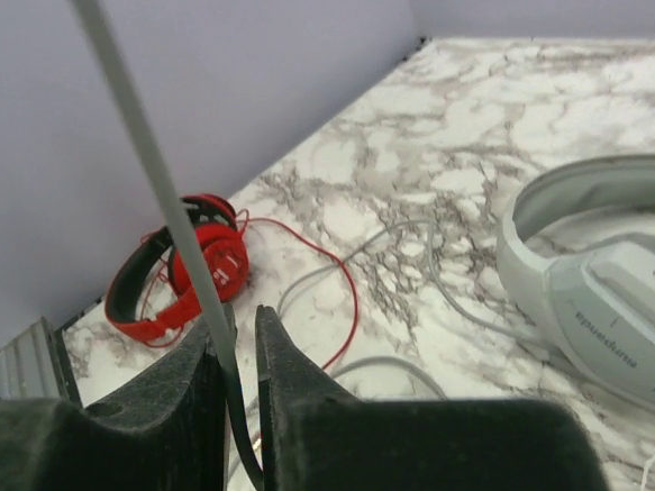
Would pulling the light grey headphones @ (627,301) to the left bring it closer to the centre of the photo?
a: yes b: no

a

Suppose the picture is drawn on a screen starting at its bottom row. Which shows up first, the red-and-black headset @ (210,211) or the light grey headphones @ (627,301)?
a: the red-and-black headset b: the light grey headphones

b

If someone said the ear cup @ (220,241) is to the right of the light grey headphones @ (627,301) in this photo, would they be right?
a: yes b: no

b

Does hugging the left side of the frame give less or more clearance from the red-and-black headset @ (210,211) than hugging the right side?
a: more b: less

b

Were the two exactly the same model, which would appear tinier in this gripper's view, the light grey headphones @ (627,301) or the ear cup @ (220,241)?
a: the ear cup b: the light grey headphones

a

